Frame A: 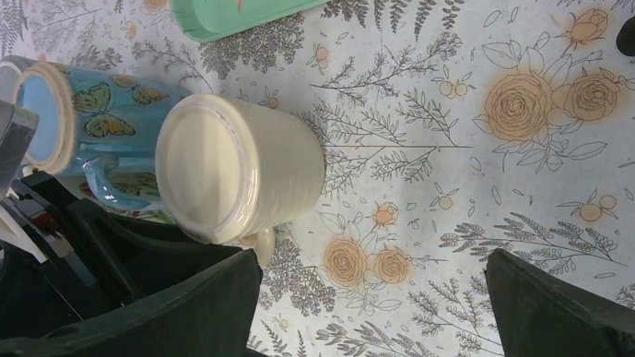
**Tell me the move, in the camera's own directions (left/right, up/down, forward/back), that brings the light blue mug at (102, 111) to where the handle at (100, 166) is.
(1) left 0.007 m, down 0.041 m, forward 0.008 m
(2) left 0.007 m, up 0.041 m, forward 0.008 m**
1

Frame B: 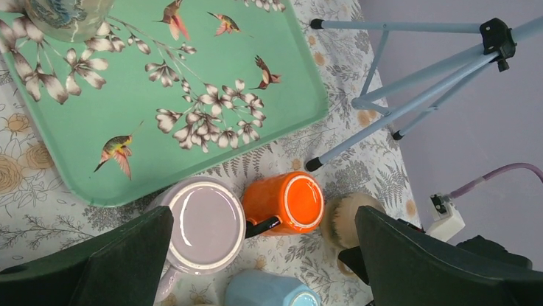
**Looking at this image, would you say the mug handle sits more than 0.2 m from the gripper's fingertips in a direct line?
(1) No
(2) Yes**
2

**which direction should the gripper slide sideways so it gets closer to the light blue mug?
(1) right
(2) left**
1

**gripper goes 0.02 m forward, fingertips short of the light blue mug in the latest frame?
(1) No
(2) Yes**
2

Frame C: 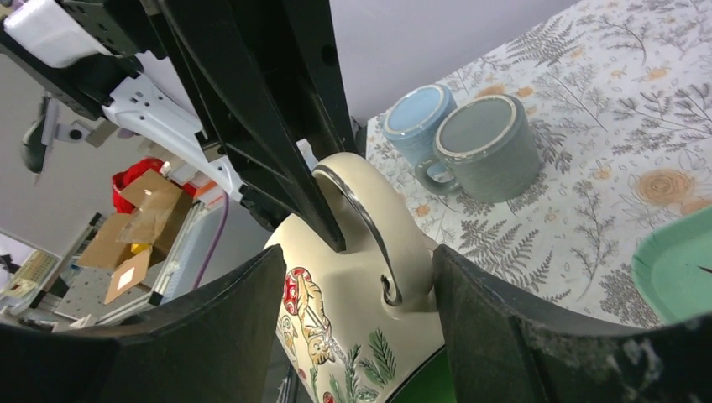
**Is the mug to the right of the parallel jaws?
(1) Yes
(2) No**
1

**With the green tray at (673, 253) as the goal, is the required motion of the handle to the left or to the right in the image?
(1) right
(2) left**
1

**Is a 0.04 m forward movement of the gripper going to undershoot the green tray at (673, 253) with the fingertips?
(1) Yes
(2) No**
1

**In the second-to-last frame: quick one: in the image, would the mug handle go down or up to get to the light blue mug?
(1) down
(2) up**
1

